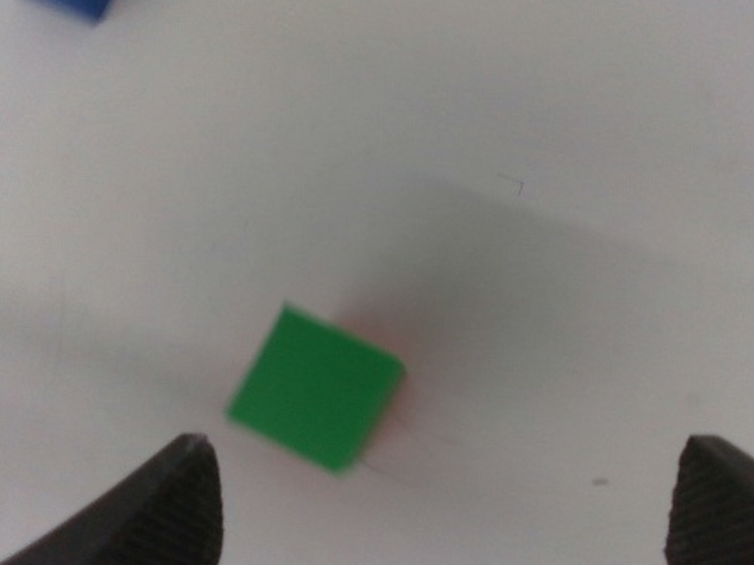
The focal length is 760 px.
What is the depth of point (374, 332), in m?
0.387
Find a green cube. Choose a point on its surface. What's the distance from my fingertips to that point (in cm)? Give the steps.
Where the fingertips would meet: at (438, 496), depth ≈ 11.9 cm
Green cube: at (313, 394), depth ≈ 28.3 cm
Ahead = object depth − fingertip depth = 28.3 − 11.9 = 16.4 cm
Right of the fingertips ≈ -3.6 cm
Down from the fingertips ≈ 0.7 cm
Total distance = √(ahead² + right² + down²) = √(16.4² + (-3.6)² + 0.7²) = 16.8 cm
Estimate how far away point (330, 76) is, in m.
0.416
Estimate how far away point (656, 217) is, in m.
0.392
